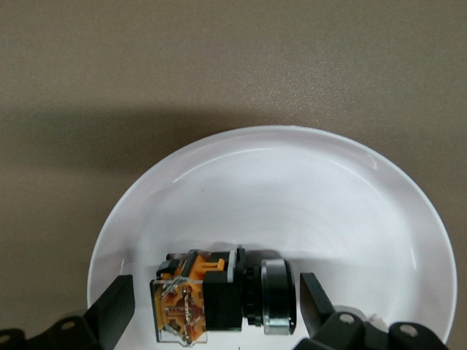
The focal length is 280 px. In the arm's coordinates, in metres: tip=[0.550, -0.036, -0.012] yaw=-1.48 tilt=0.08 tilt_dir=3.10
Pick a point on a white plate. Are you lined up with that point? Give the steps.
White plate: pixel (307, 195)
Going straight down, the gripper lands at: (216, 278)
Gap right in the picture ≈ 0.048 m
Gap up in the picture ≈ 0.052 m
Picture right, in the arm's axes = (cos(yaw), sin(yaw)) = (cos(-1.48), sin(-1.48)) = (0.091, -0.996)
Picture up, in the arm's axes = (-sin(yaw), cos(yaw)) = (0.996, 0.091)
Move = gap right × picture right + gap up × picture up = 0.048 × (0.091, -0.996) + 0.052 × (0.996, 0.091) = (0.056, -0.043) m
New position = tip + move = (0.550, -0.036) + (0.056, -0.043) = (0.606, -0.079) m
Distance to move = √(0.056² + (-0.043)²) = 0.071 m
Lined up (within 0.02 m)? 0.071 ≥ 0.02, so no
